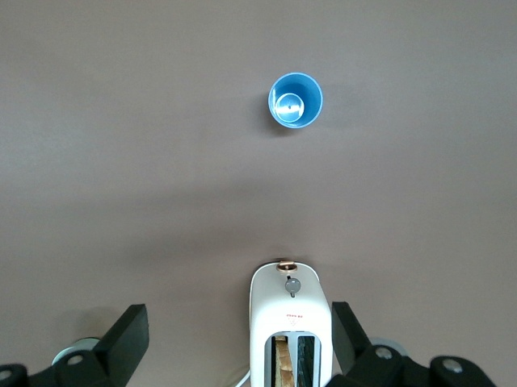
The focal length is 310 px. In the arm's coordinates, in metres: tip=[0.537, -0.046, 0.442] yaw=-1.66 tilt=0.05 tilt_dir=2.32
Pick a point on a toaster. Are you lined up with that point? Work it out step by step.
Toaster: pixel (292, 352)
Spot straight below the gripper: (259, 190)
Gap right in the picture: about 0.051 m
Gap up in the picture: about -0.239 m
Picture right, in the arm's axes = (cos(yaw), sin(yaw)) = (cos(-1.66), sin(-1.66)) = (-0.089, -0.996)
Picture up, in the arm's axes = (-sin(yaw), cos(yaw)) = (0.996, -0.089)
Move = gap right * picture right + gap up * picture up = 0.051 * (-0.089, -0.996) + (-0.239) * (0.996, -0.089) = (-0.243, -0.030) m
Goal = tip + move = (0.537, -0.046) + (-0.243, -0.030) = (0.294, -0.076) m
Distance to move = sqrt((-0.243)^2 + (-0.030)^2) = 0.245 m
Lined up (within 0.02 m)? 0.245 >= 0.02, so no
